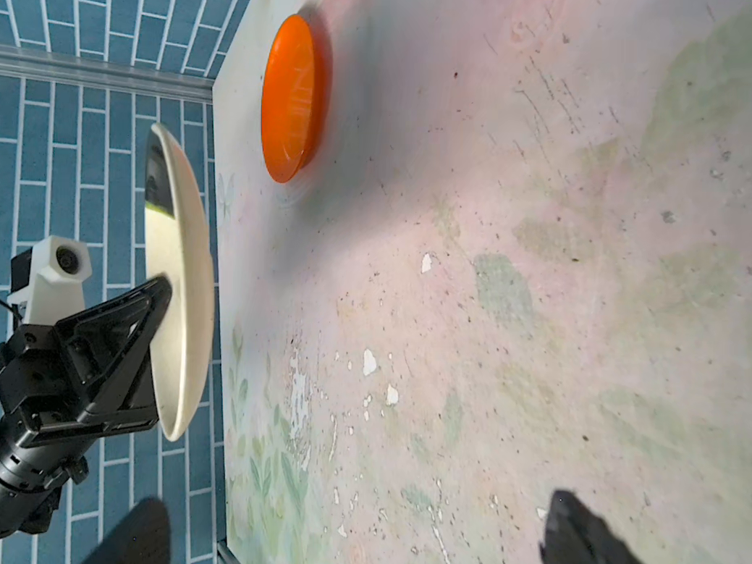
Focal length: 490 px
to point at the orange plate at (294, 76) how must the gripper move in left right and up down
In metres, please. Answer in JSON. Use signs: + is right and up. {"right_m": -0.045, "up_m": 0.004}
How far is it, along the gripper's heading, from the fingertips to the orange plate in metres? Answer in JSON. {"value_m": 0.442}
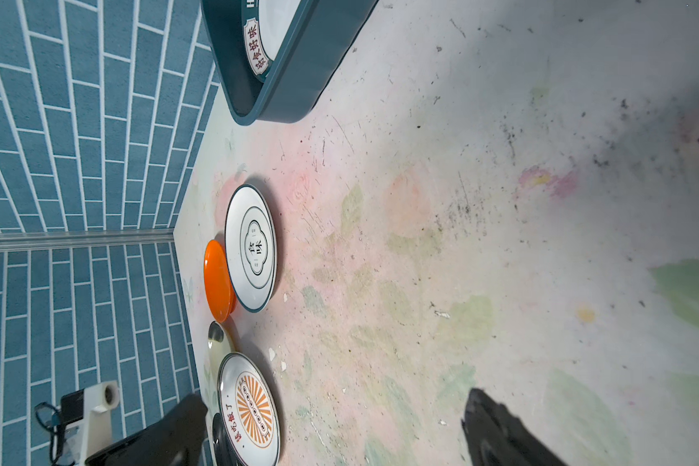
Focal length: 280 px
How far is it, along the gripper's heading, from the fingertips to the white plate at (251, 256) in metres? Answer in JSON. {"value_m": 0.334}
